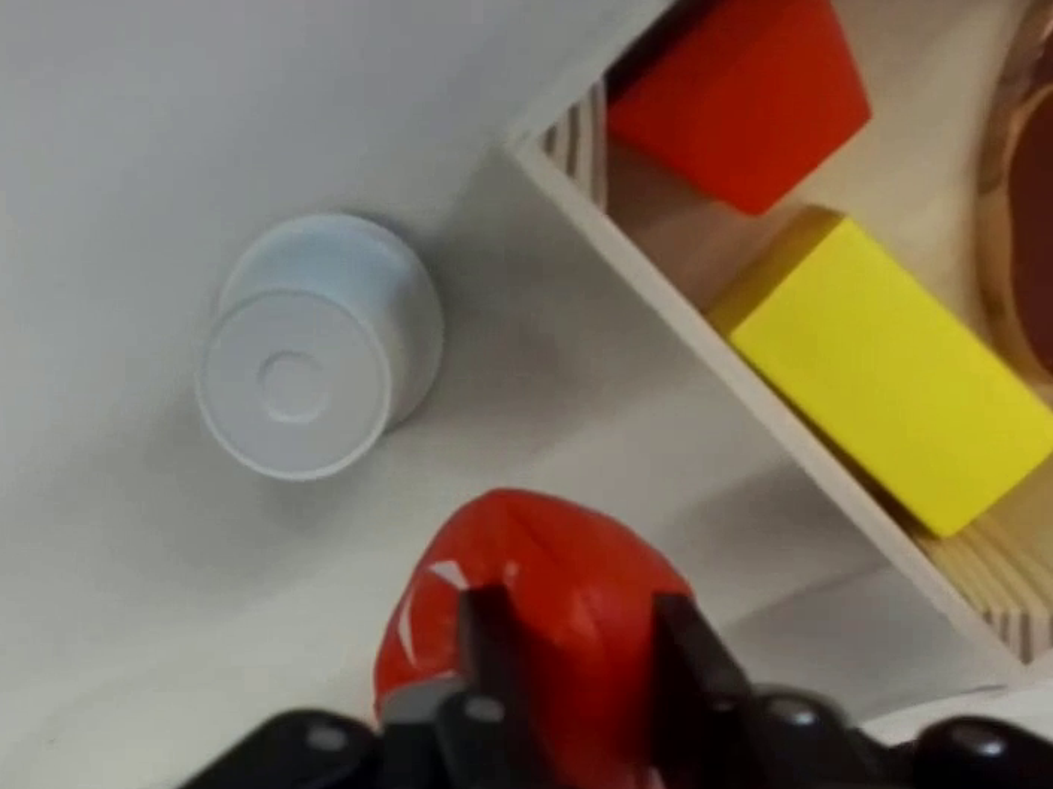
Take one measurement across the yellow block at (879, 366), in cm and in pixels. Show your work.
True size ≈ 6.1 cm
Opposite edges: (762, 257), (1009, 488)
Size in pixels = √((1009 - 762)² + (488 - 257)²) = 338 px
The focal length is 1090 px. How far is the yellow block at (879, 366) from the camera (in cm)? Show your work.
Distance = focal length × true size / size in pixels = 1090 × 6.1 / 338 = 19.7 cm
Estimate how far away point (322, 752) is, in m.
0.116
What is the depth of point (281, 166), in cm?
23.4
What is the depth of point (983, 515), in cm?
21.3
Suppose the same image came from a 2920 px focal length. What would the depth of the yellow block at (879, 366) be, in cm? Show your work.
Distance = focal length × true size / size in pixels = 2920 × 6.1 / 338 = 52.7 cm
